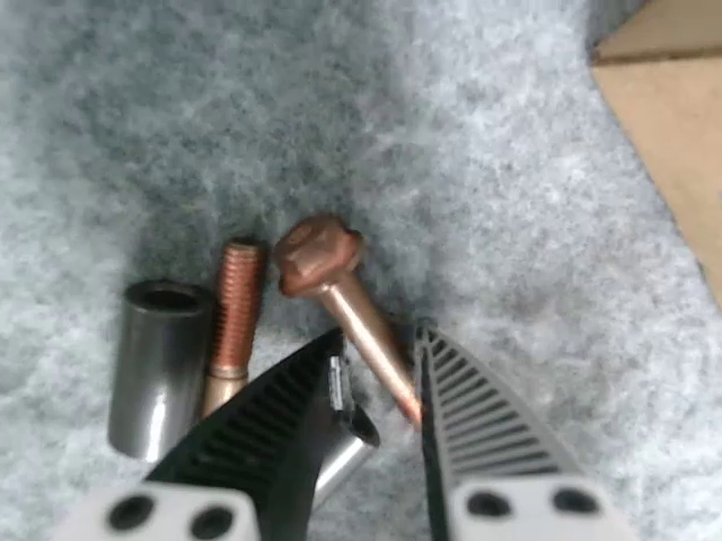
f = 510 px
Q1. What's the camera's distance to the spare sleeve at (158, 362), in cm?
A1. 10.4 centimeters

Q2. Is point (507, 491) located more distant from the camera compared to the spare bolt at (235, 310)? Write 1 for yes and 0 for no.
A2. 0

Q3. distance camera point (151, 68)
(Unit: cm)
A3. 9.9 centimeters

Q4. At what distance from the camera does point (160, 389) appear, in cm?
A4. 10.6 centimeters

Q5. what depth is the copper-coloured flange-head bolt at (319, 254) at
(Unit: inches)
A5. 4.1 inches

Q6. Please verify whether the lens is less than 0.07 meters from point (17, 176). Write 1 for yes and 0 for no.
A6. 0

